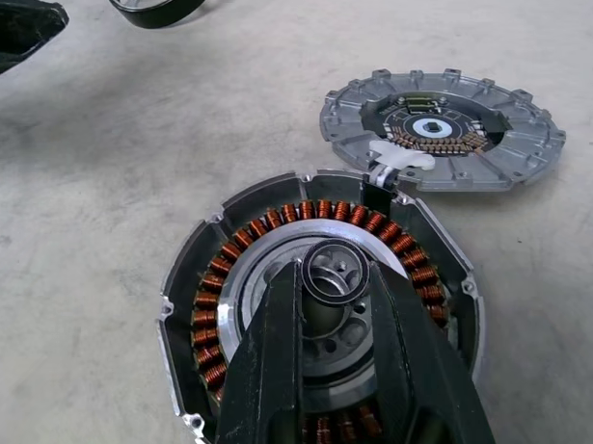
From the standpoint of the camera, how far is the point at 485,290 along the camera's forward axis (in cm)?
12.7

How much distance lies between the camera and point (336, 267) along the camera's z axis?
103mm

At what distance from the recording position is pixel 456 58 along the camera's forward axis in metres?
0.196

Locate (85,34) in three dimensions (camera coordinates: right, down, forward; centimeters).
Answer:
(-15.2, -13.6, 27.2)

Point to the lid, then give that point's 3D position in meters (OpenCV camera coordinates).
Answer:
(443,133), at (0.058, -0.035, 0.152)

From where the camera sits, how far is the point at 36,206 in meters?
0.180

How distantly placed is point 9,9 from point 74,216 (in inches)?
3.51

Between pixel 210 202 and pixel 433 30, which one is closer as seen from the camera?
pixel 210 202

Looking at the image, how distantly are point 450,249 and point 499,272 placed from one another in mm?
33

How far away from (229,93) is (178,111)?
2.8cm

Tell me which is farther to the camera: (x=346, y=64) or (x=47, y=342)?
(x=346, y=64)

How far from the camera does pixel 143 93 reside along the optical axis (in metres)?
0.218

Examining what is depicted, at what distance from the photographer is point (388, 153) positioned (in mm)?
134

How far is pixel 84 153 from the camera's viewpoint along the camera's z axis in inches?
7.74

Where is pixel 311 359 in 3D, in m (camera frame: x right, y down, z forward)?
(0.004, 0.034, 0.094)

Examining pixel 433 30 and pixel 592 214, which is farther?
pixel 433 30

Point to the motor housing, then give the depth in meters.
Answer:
(318,317), 0.097 meters

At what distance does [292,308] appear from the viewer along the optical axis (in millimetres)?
80

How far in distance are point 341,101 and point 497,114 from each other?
65mm
